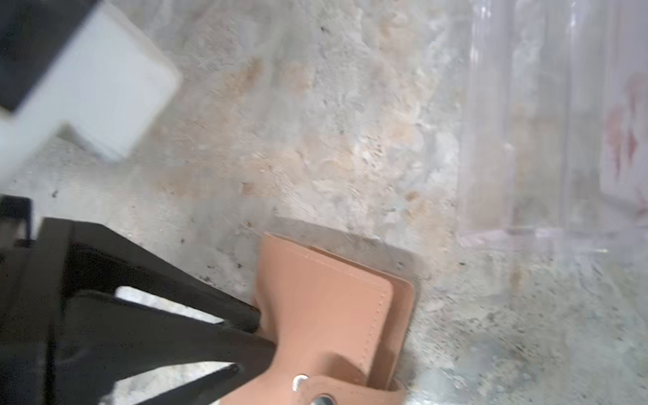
**what's the real distance the point at (344,74) to the point at (633,326)
Give it in inches. Round it. Reply in plain English.**
I'd say 7 in.

**What's the camera depth reading for the point at (592,211) (inches)? Round it. Reply in plain English.**
Somewhere near 5 in.

**Relative to the camera, is the point at (344,74) nearer than the point at (573,33)? Answer yes or no.**
No

